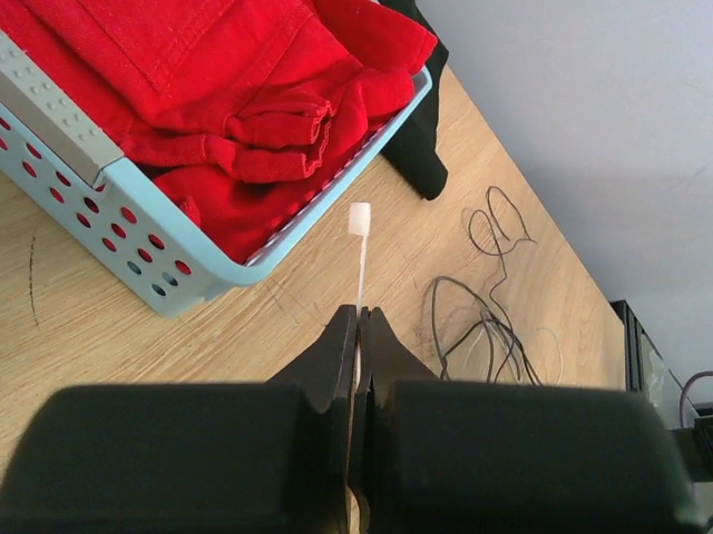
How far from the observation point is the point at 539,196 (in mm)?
769

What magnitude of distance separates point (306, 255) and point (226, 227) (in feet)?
0.368

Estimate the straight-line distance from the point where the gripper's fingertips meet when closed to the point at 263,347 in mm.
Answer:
119

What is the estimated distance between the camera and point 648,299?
2.591 ft

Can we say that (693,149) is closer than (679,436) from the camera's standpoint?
No

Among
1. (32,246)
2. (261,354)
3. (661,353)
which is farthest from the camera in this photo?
(661,353)

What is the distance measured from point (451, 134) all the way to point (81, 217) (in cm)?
47.5

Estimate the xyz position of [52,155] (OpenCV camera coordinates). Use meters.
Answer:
(-0.117, -0.043, 0.165)

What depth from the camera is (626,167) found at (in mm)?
691

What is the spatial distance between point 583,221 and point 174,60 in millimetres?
726

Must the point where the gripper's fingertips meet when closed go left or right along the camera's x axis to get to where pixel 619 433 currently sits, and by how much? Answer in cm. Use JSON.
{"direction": "right", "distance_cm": 2.6}

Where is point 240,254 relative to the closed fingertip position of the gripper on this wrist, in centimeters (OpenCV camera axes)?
(-4.7, -2.4, 4.9)

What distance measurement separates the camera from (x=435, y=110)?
546 millimetres

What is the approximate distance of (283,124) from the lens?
0.234 meters

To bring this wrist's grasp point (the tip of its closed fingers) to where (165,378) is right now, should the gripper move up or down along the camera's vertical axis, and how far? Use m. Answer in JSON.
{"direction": "down", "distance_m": 0.036}

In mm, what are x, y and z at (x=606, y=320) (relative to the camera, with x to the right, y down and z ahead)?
(404, 85, 701)

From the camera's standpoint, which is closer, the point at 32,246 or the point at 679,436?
the point at 32,246

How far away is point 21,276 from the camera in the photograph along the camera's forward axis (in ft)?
0.610

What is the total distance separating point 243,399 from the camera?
34 mm

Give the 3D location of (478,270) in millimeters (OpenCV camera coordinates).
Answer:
(131, 3, 470)

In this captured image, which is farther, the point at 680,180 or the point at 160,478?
the point at 680,180

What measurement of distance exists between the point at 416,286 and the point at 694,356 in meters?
0.738

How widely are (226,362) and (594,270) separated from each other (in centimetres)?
76.5

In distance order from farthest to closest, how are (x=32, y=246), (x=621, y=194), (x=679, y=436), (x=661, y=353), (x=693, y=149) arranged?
(x=661, y=353) > (x=621, y=194) > (x=693, y=149) > (x=679, y=436) > (x=32, y=246)

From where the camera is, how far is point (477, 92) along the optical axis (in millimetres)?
720

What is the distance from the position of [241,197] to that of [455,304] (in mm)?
257

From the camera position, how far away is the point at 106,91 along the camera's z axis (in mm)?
211
